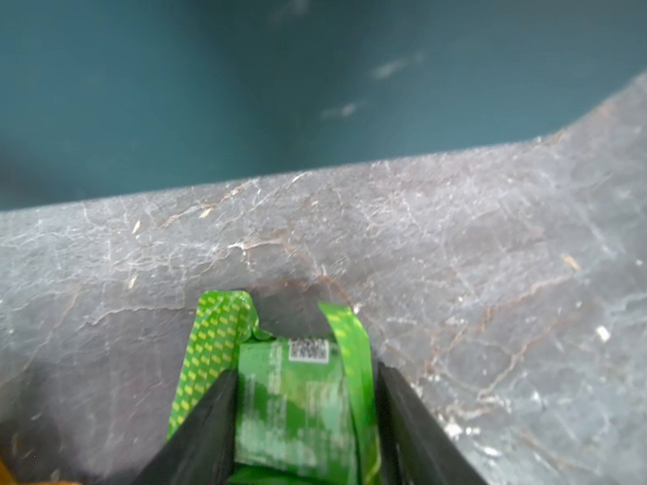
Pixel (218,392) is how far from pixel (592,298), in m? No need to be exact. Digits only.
0.14

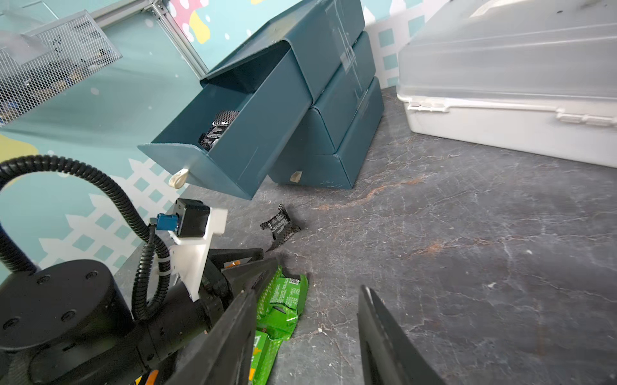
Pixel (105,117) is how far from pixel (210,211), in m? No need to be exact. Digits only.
0.58

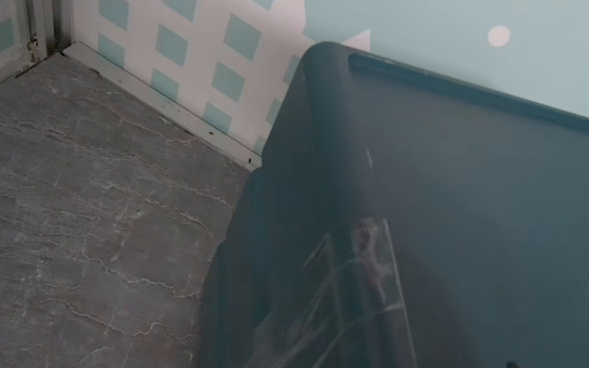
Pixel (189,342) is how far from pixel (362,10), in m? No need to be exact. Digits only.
0.26

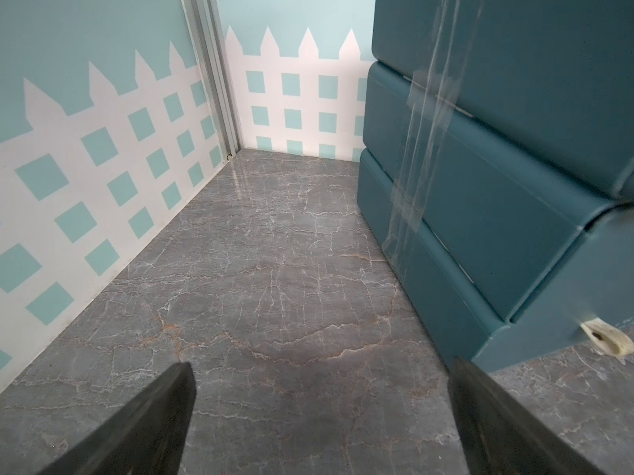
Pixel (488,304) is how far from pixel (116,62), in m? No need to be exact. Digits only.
0.40

